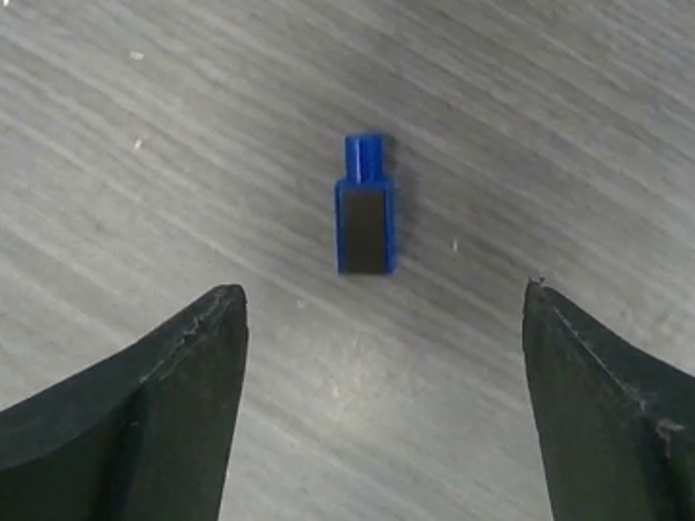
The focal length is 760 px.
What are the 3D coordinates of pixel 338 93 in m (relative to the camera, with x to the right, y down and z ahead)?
(-0.002, -0.041, 0.182)

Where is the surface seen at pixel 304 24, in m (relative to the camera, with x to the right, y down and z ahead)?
(-0.010, -0.057, 0.179)

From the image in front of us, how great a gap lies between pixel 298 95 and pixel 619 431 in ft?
0.407

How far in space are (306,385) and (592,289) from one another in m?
0.078

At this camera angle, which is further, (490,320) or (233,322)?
(490,320)

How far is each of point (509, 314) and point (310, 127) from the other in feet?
0.224

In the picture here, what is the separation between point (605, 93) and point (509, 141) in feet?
0.082

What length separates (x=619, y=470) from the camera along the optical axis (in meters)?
0.084

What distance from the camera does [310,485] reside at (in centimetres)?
21.0

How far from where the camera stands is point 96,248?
0.665ft

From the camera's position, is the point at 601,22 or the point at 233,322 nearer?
the point at 233,322

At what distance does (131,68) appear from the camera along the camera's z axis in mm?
189

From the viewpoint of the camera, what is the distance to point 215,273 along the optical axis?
0.199m

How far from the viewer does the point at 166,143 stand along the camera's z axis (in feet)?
0.631

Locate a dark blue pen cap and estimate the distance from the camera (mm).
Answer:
[365,227], 180 mm

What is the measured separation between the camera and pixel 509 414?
196 millimetres

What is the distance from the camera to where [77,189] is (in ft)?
0.654

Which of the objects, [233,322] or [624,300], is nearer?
[233,322]
